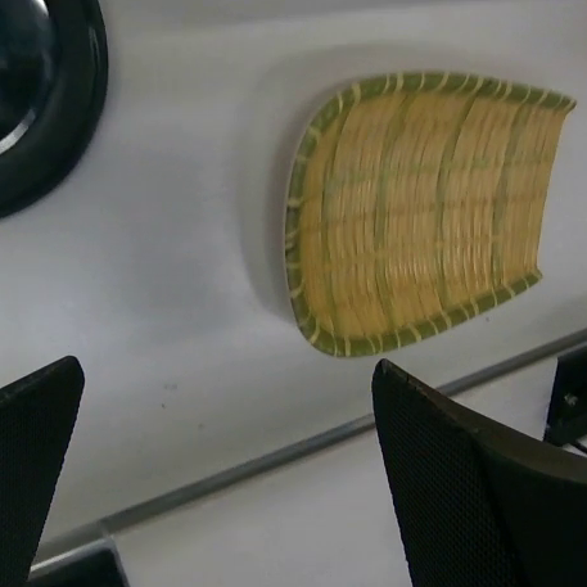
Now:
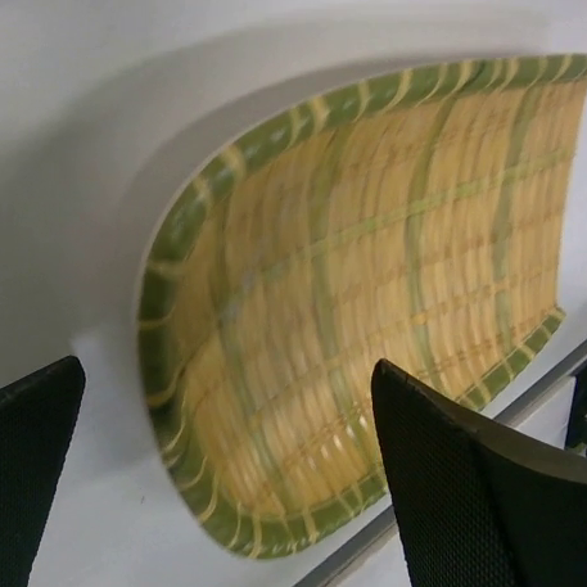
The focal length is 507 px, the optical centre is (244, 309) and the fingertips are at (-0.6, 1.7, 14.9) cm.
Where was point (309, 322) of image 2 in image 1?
[370, 221]
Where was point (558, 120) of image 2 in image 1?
[542, 132]
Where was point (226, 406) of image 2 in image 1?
[315, 248]
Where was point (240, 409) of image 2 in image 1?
[322, 254]
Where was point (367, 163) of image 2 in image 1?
[421, 125]
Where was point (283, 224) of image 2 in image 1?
[367, 147]
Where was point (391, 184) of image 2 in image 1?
[432, 144]
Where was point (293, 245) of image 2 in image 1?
[370, 164]
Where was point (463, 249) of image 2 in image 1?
[473, 204]
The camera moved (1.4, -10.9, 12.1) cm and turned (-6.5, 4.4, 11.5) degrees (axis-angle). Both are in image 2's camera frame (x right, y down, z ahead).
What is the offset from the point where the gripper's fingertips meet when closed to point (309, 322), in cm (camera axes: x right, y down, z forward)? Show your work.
Match in image 1: (370, 221)
Lens distortion: small
Corrected for the turn = (370, 221) rotated by (6.5, -4.4, -11.5) degrees = (307, 142)
Shift in y = 142 − 322 = -180 px
Pixels from centre = 142 − 309 = -167 px
Depth = (focal length × move down − pixels from centre × move ahead) ÷ shift = (507 × (-10.9) − (-167) × 12.1) ÷ (-180) = (-5526.3 − (-2020.7)) ÷ (-180) = -3505.6 ÷ (-180) = 19.5 cm
Right of the camera = (x − centre x) × depth ÷ focal length = (309 − 244) × 19.5 ÷ 507 = 2.5 cm
Down from the camera = (y − centre y) × depth ÷ focal length = (322 − 309) × 19.5 ÷ 507 = 0.5 cm
Offset = (right, down, depth) − fingertips = (2.5, 0.5, 19.5) − (-0.6, 1.7, 14.9) = (3.1, -1.2, 4.6) cm
Would the fingertips close on that exact spot? no
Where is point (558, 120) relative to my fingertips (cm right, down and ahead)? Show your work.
Match in image 1: (542, 132)
Lens distortion: small
Corrected for the turn = (542, 132) rotated by (6.5, -4.4, -11.5) degrees = (459, 19)
Shift in y = 19 − 120 = -101 px
Pixels from centre = 19 − 309 = -290 px
Depth = (focal length × move down − pixels from centre × move ahead) ÷ shift = (507 × (-10.9) − (-290) × 12.1) ÷ (-101) = (-5526.3 − (-3509)) ÷ (-101) = -2017.3 ÷ (-101) = 20.0 cm
Right of the camera ≈ 12.6 cm
Down from the camera ≈ -7.6 cm
Offset = (right, down, depth) − fingertips = (12.6, -7.6, 20.0) − (-0.6, 1.7, 14.9) = (13.2, -9.3, 5.1) cm
Would the fingertips close on that exact spot? no
